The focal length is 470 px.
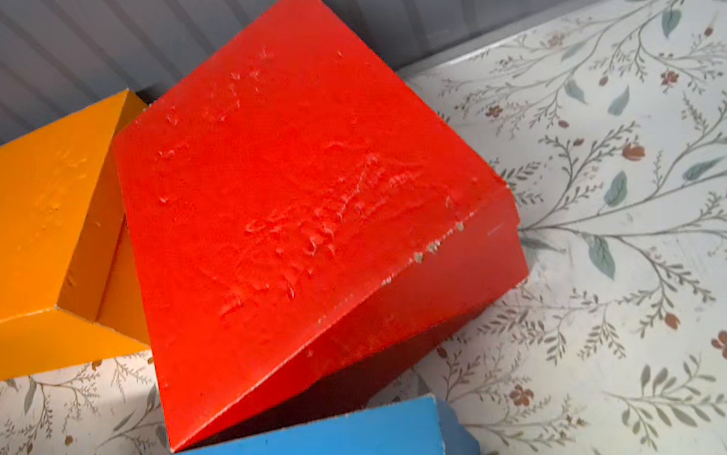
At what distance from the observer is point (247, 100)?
424 mm

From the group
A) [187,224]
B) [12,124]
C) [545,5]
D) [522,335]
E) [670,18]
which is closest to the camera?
[522,335]

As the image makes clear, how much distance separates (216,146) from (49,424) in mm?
346

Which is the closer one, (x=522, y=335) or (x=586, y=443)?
(x=586, y=443)

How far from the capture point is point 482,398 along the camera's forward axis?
33.5 cm

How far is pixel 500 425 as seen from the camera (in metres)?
0.321

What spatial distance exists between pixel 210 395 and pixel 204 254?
104 millimetres

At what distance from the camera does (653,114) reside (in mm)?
385

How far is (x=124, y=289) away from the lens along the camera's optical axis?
472 mm

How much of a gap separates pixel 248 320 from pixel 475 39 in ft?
1.331

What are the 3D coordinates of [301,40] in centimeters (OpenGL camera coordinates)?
(-5.7, 15.9, -43.2)

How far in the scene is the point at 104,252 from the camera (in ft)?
1.505

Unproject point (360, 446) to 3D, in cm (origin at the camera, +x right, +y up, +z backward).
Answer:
(-0.1, -10.1, -23.1)

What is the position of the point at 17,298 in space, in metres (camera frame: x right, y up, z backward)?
(-0.315, -0.060, -0.428)

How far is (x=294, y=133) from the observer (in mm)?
375

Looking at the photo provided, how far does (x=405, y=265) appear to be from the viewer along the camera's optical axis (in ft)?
0.895

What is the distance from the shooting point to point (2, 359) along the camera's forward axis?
50.4cm

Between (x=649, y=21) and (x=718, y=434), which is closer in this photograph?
(x=718, y=434)

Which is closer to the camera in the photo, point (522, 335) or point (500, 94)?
point (522, 335)

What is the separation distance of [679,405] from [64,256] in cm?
49.4

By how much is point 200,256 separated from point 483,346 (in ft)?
0.728

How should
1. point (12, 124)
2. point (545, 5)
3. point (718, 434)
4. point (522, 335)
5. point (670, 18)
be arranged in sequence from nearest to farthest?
point (718, 434)
point (522, 335)
point (670, 18)
point (545, 5)
point (12, 124)

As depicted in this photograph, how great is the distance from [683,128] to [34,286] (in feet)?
1.855
